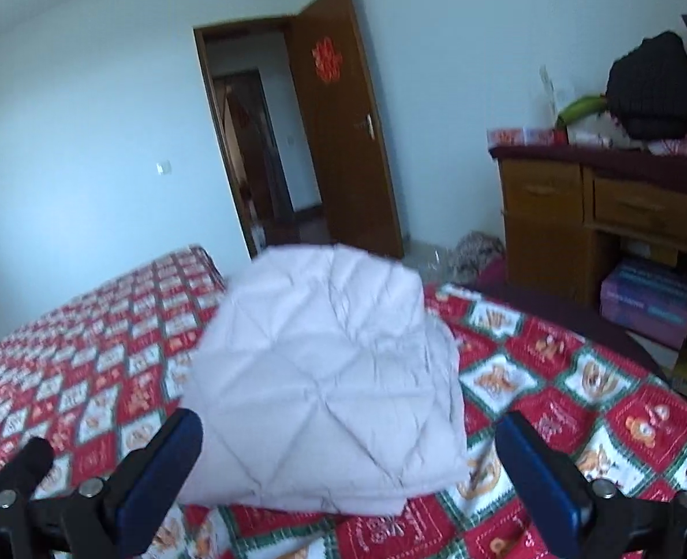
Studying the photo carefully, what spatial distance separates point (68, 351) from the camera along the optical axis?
0.73 metres

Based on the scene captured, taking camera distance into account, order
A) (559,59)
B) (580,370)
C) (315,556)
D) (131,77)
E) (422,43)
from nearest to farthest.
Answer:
(315,556), (580,370), (559,59), (422,43), (131,77)

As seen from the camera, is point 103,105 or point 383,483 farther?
point 103,105

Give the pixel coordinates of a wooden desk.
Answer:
(662, 216)

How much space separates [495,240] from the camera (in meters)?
1.64

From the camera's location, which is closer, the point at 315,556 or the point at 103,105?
the point at 315,556

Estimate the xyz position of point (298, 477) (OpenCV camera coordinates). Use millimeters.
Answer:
(-31, 134, 214)

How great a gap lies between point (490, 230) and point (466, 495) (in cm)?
177.1

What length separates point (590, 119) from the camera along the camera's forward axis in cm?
70.0

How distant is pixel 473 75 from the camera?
4.747ft

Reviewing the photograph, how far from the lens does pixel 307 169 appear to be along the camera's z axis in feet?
14.68

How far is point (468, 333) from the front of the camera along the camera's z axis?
434mm

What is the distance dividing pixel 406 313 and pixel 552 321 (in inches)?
8.31

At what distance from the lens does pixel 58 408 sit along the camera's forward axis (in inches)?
19.17

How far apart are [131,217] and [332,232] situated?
5.708 feet

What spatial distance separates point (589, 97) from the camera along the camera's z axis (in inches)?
29.85

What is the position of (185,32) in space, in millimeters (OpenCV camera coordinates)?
(-1163, -1865, 1966)

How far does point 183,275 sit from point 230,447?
0.99 meters
